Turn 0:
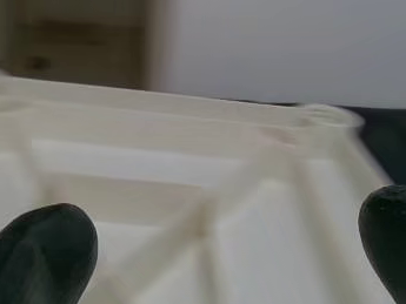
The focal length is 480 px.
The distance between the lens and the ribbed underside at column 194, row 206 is 27.8 cm.
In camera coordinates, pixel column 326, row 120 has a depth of 37.0 cm.
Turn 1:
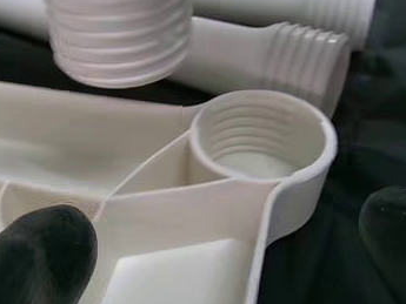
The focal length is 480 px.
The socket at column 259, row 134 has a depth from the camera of 18.5 cm.
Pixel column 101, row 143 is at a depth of 19.9 cm.
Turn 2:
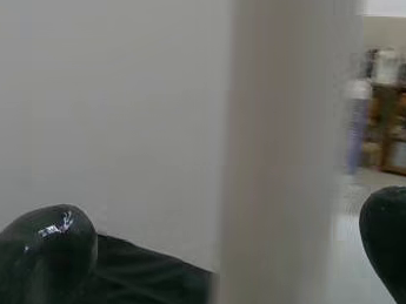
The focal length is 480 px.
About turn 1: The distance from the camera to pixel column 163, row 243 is 15.7 cm.
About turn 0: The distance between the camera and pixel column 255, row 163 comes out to 34.2 cm.
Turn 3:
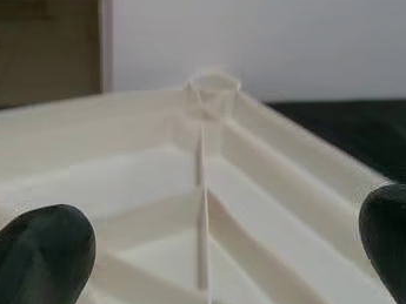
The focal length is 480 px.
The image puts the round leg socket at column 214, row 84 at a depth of 47.3 cm.
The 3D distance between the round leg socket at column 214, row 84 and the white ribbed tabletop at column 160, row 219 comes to 21.2 cm.
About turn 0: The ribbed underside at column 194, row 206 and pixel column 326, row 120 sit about 14.7 cm from each other.
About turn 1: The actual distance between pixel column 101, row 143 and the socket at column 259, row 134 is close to 6.6 cm.
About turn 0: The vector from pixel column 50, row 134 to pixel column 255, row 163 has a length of 14.7 cm.
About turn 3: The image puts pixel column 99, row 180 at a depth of 32.8 cm.
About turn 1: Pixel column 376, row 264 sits 9.9 cm from the camera.
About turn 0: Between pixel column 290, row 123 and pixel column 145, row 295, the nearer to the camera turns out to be pixel column 145, row 295.
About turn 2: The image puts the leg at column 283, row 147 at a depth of 9.6 cm.
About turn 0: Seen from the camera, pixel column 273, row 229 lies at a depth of 27.6 cm.
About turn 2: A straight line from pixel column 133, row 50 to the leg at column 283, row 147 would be 73.5 cm long.
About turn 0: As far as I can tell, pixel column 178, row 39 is 50.2 cm from the camera.
